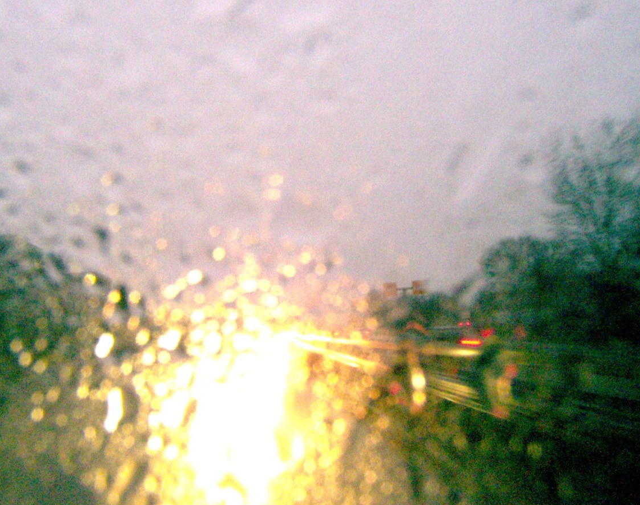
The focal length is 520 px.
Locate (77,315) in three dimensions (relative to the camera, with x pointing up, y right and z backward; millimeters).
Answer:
(-7511, -29703, -59307)

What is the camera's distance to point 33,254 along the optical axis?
4298 cm

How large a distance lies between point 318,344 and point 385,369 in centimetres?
1887

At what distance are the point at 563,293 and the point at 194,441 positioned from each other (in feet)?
147

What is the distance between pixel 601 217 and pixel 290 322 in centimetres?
3482

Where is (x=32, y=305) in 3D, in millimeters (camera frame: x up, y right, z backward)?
(-4337, -24220, -40462)

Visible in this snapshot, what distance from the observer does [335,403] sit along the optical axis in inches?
465

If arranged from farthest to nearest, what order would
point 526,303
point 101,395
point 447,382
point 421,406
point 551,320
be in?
point 526,303 > point 551,320 > point 101,395 > point 421,406 > point 447,382

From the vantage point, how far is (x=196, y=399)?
12985 millimetres

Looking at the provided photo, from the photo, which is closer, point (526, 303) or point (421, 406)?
point (421, 406)

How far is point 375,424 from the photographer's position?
877cm

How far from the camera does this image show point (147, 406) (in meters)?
11.8

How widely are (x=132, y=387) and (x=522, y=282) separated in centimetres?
5696

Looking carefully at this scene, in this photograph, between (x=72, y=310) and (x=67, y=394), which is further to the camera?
(x=72, y=310)

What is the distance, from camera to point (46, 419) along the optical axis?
386 inches

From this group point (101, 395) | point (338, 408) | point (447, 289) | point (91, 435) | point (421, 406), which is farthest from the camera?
point (447, 289)

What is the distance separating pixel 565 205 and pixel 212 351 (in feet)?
98.7

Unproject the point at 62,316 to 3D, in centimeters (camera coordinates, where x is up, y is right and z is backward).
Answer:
(-713, -2908, -5444)

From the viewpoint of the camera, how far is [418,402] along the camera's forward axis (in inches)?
431

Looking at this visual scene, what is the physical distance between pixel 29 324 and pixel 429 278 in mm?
51100

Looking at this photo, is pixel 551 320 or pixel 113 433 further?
pixel 551 320

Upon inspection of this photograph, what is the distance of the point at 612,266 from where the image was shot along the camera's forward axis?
40.7 meters

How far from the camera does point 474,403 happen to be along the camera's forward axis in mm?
6876
